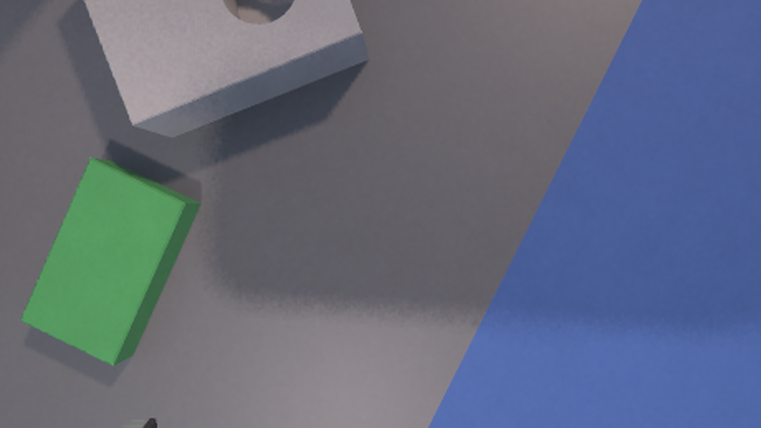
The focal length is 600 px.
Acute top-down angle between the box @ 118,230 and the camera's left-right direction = 65°
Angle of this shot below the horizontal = 87°
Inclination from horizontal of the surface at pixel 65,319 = 0°
